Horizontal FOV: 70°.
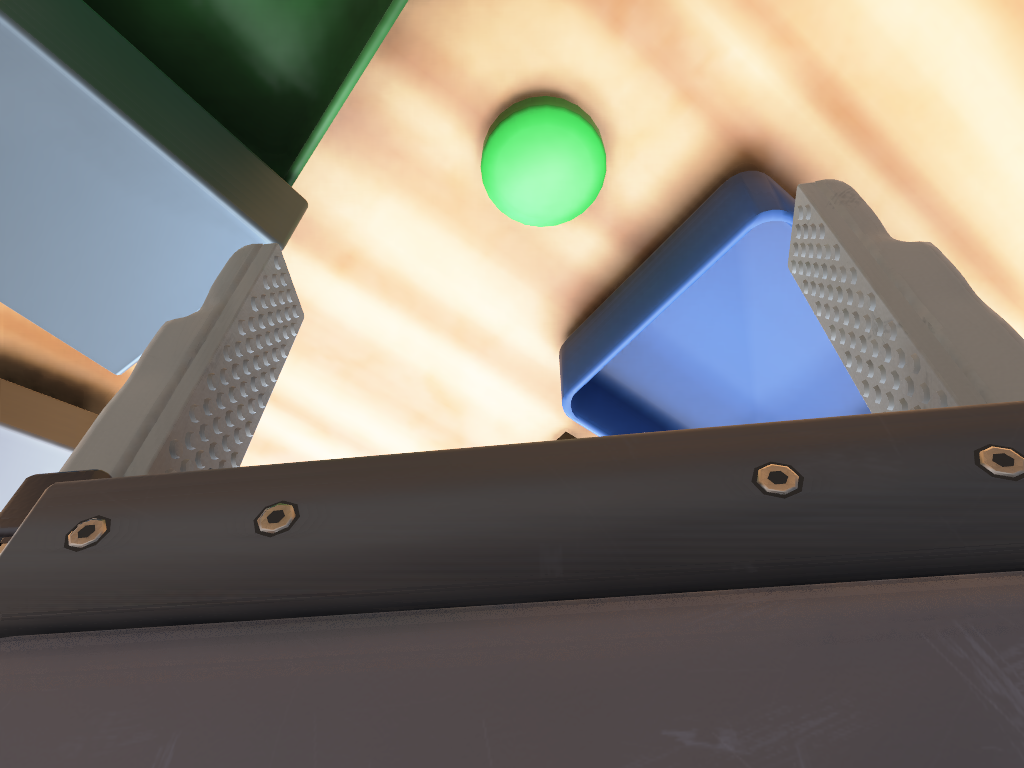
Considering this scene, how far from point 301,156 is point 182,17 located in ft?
0.186

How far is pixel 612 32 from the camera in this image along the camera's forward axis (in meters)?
0.213

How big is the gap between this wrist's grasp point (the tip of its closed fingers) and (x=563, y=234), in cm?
9.6

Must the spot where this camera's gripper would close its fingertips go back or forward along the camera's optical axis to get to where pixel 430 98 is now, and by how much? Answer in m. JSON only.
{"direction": "forward", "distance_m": 0.065}

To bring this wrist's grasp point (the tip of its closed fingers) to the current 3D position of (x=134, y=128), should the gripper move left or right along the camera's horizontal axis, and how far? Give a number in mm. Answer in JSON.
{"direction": "left", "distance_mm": 93}

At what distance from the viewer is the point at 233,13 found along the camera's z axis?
209mm

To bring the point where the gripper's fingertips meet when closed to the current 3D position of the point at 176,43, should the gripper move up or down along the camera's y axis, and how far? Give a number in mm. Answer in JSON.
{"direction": "up", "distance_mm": 71}

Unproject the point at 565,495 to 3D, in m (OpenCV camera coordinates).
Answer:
(0.005, 0.011, 0.073)

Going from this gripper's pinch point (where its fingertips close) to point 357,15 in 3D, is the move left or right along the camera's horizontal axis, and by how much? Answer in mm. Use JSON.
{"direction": "left", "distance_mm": 49}

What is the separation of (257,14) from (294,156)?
4.1cm

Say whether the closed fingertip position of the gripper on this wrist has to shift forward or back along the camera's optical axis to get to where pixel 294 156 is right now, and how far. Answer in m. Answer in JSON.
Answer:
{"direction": "forward", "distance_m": 0.071}

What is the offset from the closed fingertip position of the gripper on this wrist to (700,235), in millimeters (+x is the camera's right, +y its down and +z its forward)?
(55, -18, 70)

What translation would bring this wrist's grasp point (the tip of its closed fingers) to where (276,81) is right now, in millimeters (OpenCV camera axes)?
(-76, -63, 59)

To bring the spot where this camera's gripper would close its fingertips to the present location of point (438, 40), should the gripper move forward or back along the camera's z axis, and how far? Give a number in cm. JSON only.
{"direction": "forward", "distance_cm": 5.4}

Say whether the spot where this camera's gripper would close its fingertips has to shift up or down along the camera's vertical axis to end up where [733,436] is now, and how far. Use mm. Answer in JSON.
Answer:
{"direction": "down", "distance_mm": 34}

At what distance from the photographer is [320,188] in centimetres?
24.5

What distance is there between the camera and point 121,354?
237 millimetres

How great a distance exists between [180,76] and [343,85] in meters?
0.065

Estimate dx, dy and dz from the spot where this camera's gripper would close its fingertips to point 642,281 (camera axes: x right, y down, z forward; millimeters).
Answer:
(40, -6, 87)

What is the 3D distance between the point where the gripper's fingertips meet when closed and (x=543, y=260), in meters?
0.100
